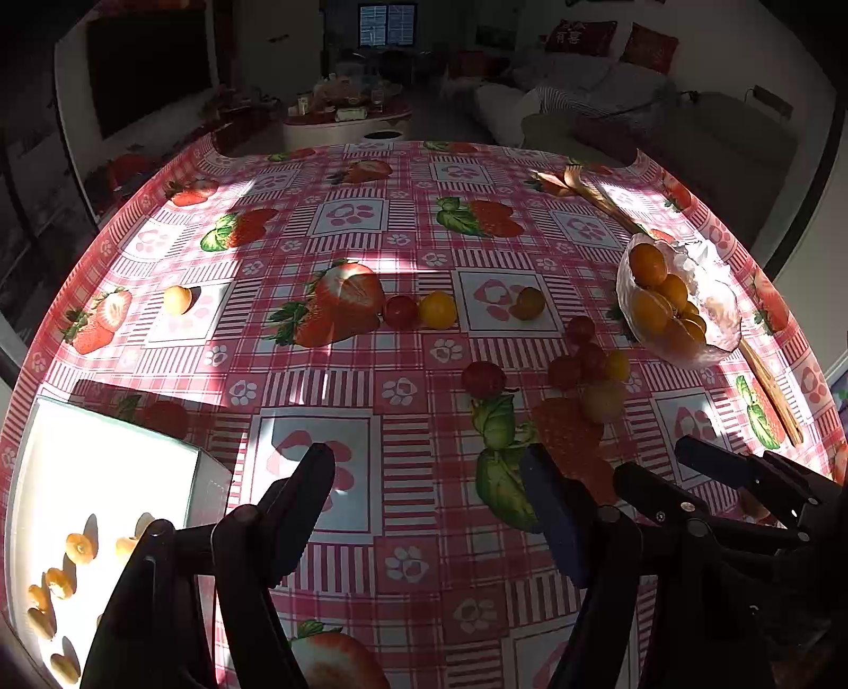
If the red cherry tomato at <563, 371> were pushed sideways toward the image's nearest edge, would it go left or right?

Right

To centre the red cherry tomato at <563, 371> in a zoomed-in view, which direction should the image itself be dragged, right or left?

Left

